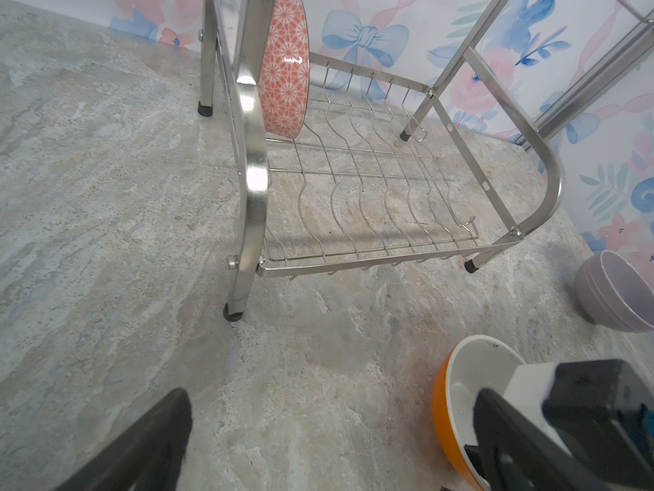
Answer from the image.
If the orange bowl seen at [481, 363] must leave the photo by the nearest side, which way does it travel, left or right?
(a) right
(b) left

(a)

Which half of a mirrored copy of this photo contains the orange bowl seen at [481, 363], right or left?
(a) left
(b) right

(a)

